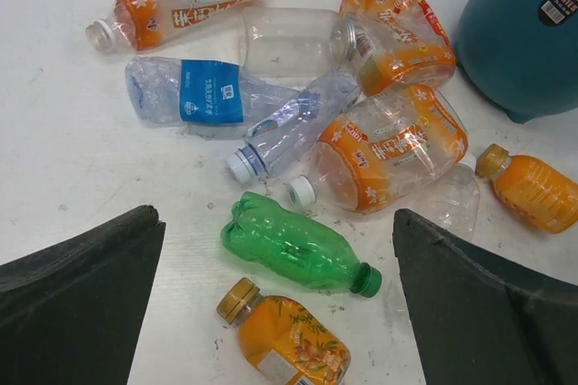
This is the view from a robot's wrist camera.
If horizontal pixel positions are counted from the image's left edge, is the white-capped orange bottle located at column 391, row 144's value larger or smaller than the gripper's?
Larger

If the white-capped orange bottle located at column 391, row 144 were slid straight up to the top edge of the photo, would it still be in the right half?
Yes

Which piece, left or right, would the green plastic bottle located at column 270, row 236 land in if the picture were sliced top to bottom at a point between the small orange juice bottle located at column 534, row 188 and the green plastic bottle located at column 270, row 236?
Left

Reading the objects left to right like words in a sentence, does the green plastic bottle located at column 270, row 236 come before or after the small orange juice bottle located at column 534, row 188?
Before

